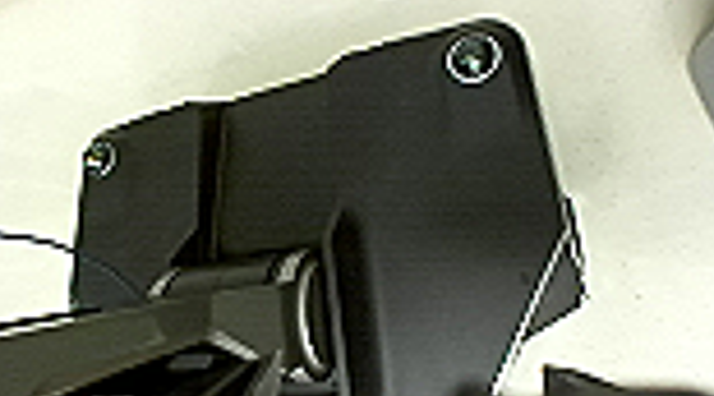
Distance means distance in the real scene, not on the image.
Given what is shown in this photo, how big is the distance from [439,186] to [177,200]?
1.129ft

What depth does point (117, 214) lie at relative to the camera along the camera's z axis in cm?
58.3

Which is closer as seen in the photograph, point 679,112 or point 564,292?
point 564,292

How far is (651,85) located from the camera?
2.037 feet

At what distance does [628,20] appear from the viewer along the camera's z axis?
0.639 metres

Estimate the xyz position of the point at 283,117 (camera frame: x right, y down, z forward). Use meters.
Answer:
(-0.100, -0.110, 0.564)

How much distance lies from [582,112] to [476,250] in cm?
38.3

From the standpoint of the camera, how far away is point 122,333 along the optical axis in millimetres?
239

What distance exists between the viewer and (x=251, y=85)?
0.854 metres

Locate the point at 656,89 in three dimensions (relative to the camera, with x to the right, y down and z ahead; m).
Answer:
(0.445, -0.161, 0.619)

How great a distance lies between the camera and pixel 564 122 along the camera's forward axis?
653 mm

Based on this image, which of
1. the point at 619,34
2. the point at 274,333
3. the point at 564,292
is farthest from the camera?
the point at 619,34

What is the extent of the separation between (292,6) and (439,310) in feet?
2.289

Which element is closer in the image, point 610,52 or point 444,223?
point 444,223

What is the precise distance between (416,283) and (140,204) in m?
0.397

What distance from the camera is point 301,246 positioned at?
1.602 feet

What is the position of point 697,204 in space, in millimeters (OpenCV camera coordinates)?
(481, 10, 590)

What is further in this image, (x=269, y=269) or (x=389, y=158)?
(x=389, y=158)

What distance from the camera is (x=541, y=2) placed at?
26.85 inches

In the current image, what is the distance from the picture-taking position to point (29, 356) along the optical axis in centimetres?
20.2

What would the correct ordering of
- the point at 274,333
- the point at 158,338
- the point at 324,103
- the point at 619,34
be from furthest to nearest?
the point at 619,34
the point at 324,103
the point at 274,333
the point at 158,338

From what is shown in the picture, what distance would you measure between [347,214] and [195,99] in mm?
609

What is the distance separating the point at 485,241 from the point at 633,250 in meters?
0.347
